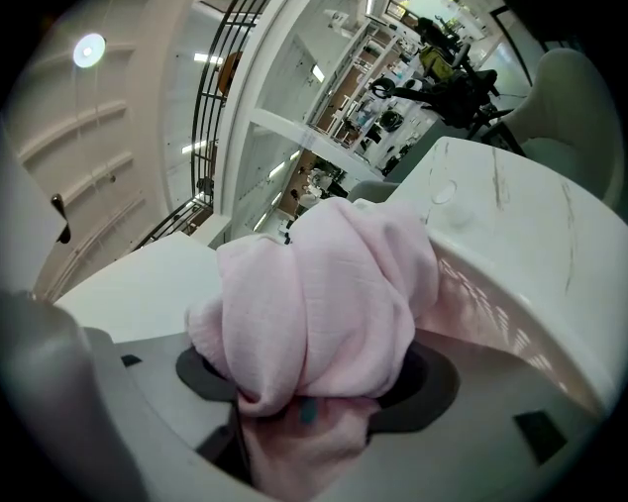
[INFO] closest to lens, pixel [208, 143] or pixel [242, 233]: pixel [208, 143]
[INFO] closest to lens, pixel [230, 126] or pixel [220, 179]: pixel [230, 126]
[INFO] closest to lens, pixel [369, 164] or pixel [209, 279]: pixel [209, 279]
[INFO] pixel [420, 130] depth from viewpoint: 1.72 metres
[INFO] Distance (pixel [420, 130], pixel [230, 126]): 3.12 metres
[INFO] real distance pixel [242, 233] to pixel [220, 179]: 2.43 metres
